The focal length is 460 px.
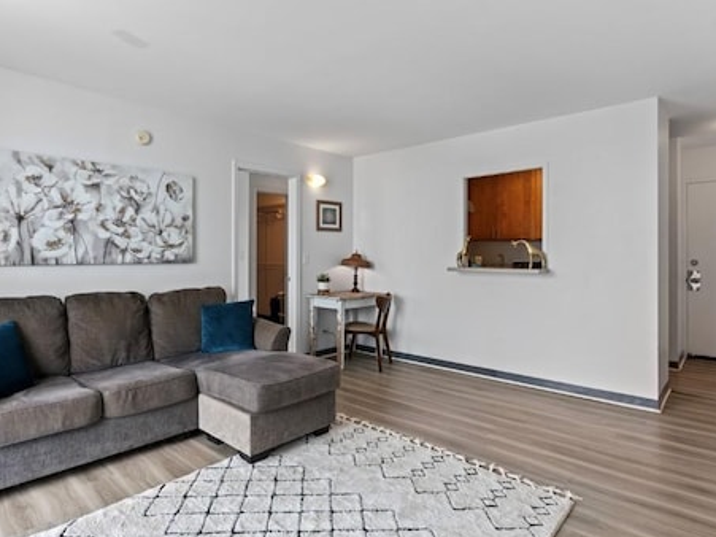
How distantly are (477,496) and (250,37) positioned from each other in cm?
275

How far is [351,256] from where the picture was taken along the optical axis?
5.72m

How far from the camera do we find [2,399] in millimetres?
2265

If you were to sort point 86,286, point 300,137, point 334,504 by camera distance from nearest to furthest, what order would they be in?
point 334,504 < point 86,286 < point 300,137

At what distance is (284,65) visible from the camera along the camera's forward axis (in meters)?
2.99

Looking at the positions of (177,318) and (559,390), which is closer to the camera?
(177,318)

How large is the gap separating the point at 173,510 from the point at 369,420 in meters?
1.64

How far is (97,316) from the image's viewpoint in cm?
309

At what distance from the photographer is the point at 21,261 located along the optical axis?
2.94 meters

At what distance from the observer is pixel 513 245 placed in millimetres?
5738

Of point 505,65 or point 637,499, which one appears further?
point 505,65

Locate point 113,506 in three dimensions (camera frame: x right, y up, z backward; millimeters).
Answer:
(-1186, -1146, -2156)

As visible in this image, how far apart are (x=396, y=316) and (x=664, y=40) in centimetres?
359

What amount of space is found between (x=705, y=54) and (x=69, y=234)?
14.4 ft

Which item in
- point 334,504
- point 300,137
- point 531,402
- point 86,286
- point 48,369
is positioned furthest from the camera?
point 300,137

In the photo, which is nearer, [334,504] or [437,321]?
[334,504]

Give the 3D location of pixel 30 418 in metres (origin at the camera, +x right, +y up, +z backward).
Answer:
(-1.66, -0.76, -2.19)

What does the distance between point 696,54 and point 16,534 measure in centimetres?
447

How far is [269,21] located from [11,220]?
7.19 ft

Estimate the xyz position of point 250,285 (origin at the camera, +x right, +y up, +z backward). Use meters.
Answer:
(-1.13, -0.17, -4.69)

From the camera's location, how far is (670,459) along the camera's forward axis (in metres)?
3.06

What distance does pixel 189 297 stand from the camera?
12.2 feet

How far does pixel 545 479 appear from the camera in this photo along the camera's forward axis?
8.91 ft
